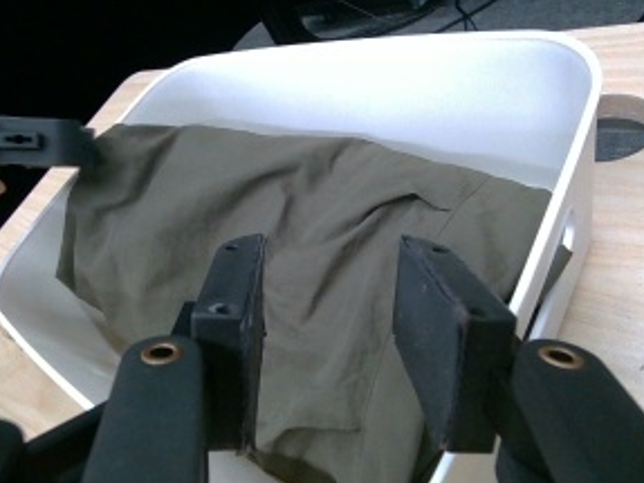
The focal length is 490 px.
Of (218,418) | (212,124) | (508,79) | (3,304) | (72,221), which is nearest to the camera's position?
(218,418)

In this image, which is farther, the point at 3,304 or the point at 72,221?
the point at 72,221

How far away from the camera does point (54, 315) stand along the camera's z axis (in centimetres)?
28.3

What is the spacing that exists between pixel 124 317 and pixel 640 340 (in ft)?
0.82

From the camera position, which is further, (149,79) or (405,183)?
(149,79)

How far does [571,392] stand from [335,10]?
1.83m

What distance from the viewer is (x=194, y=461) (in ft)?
0.17

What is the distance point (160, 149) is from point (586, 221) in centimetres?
23.6

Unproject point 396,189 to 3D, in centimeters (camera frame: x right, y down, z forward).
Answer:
(3.2, -2.3, 21.7)

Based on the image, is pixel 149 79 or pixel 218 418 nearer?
pixel 218 418

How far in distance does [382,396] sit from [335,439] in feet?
0.10

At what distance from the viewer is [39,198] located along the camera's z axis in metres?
0.52

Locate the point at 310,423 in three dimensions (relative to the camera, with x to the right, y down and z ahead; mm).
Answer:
(-4, 65, 176)

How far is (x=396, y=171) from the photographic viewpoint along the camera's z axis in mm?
229

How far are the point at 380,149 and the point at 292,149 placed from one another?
50mm

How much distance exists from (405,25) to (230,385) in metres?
1.67

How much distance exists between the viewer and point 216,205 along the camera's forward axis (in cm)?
26.9

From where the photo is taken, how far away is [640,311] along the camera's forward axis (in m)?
0.21

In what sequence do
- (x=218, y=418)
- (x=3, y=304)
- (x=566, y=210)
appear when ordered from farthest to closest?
(x=3, y=304) > (x=566, y=210) > (x=218, y=418)

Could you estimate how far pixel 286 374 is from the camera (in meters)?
0.21

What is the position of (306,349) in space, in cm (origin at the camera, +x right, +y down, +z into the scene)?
(-0.7, 4.7, 21.5)

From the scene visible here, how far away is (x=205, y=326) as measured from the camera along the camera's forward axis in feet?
0.24

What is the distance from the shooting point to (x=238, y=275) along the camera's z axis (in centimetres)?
8.8
